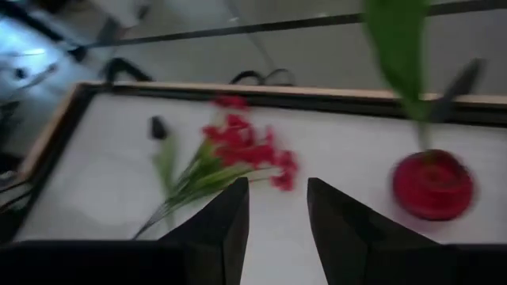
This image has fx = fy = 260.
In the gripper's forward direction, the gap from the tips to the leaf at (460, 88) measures 184 mm.
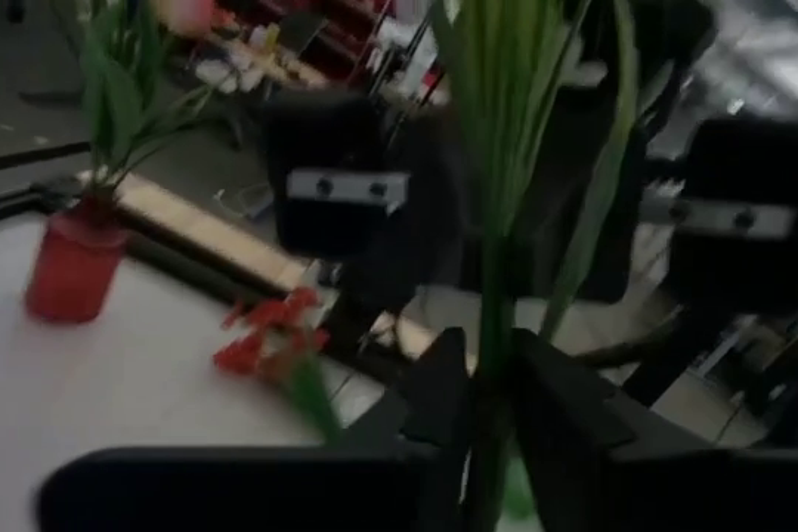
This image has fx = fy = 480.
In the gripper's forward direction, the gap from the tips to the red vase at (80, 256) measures 272 mm.
